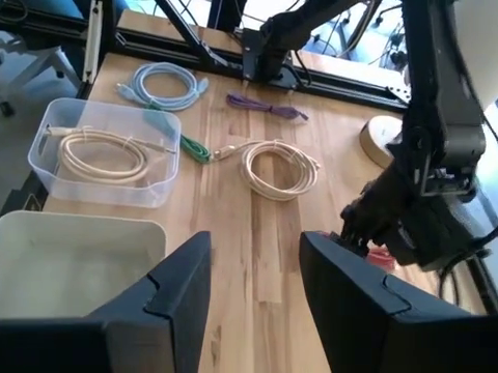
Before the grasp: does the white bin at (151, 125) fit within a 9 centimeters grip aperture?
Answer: Nope
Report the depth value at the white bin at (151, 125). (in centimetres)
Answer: The white bin at (151, 125) is at a depth of 55.5 centimeters.
